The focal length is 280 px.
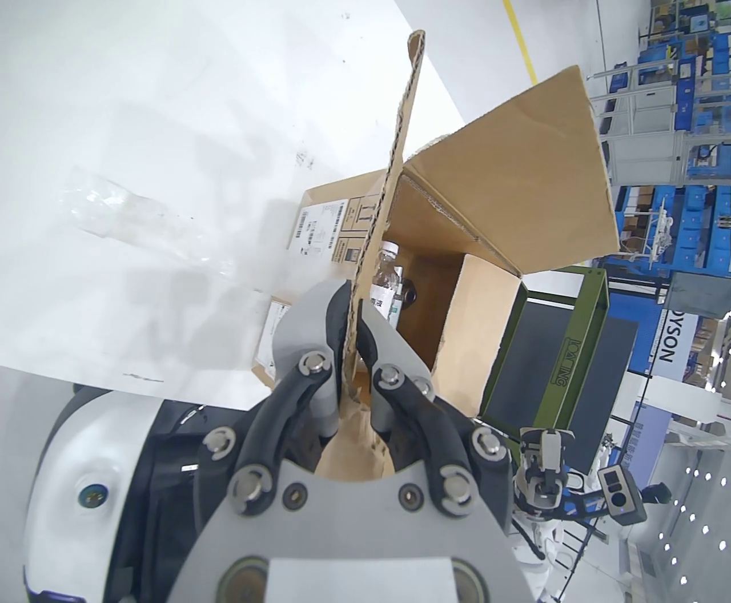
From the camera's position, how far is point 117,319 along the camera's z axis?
0.772 feet

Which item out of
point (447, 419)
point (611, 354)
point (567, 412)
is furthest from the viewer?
point (611, 354)

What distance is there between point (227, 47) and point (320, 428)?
348mm

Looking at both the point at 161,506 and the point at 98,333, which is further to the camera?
the point at 161,506

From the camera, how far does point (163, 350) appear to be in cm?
26.4

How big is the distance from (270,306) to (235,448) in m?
0.261

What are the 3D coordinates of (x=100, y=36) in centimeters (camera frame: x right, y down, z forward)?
(-20.4, -21.5, 18.7)

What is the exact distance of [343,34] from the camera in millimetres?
314

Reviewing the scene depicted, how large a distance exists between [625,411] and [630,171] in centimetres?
364.2

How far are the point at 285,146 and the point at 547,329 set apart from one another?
1.519 m

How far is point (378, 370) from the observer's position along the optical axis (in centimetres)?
8.9

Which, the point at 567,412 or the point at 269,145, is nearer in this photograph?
the point at 269,145

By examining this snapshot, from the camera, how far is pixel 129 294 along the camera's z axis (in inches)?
9.38

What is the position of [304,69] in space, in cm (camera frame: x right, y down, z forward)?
(-5.8, -26.6, 29.6)

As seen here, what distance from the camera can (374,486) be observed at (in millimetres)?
61

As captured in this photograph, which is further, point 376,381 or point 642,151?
point 642,151

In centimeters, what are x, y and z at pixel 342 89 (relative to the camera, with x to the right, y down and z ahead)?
(-1.5, -26.9, 33.1)

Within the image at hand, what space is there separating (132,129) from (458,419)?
0.318 meters

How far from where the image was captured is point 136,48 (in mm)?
204

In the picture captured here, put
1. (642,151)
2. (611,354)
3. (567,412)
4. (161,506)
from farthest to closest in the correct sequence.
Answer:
(642,151)
(611,354)
(567,412)
(161,506)

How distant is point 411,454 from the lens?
0.256ft

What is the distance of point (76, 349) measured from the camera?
0.219 metres

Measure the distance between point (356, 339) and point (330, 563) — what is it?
72mm
